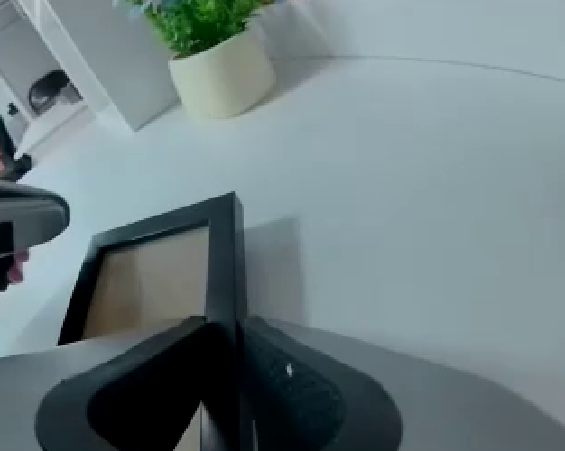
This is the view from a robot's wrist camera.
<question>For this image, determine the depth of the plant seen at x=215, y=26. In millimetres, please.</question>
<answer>234 millimetres.</answer>
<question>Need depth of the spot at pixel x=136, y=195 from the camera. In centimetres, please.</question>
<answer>23.9 centimetres.</answer>
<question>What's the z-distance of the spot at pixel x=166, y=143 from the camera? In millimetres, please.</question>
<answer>292 millimetres.</answer>
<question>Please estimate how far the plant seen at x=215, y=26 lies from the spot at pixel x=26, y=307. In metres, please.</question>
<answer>0.342 metres.</answer>
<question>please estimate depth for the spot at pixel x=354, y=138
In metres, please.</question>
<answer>0.197 metres.</answer>
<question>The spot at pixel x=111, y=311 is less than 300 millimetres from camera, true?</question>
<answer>Yes.</answer>
